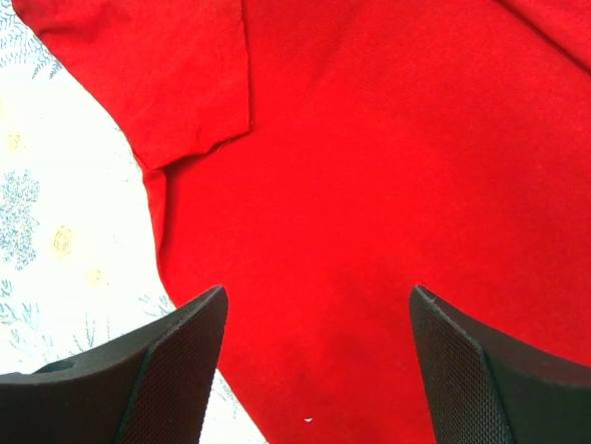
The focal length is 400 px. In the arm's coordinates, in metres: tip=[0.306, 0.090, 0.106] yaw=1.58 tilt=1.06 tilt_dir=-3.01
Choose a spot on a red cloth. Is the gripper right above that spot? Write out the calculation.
Red cloth: pixel (446, 145)
Where the gripper would land: (352, 303)
Offset right in the picture ≈ 0.059 m
Offset up in the picture ≈ 0.093 m
Picture right, in the arm's axes = (cos(yaw), sin(yaw)) = (cos(1.58), sin(1.58)) = (-0.009, 1.000)
Picture up, in the arm's axes = (-sin(yaw), cos(yaw)) = (-1.000, -0.009)
Move = offset right · picture right + offset up · picture up = 0.059 · (-0.009, 1.000) + 0.093 · (-1.000, -0.009) = (-0.094, 0.058) m
Goal = tip + move = (0.306, 0.090) + (-0.094, 0.058) = (0.212, 0.148) m
Distance to move = √((-0.094)² + 0.058²) = 0.110 m
Lined up (within 0.02 m)? 0.110 ≥ 0.02, so no
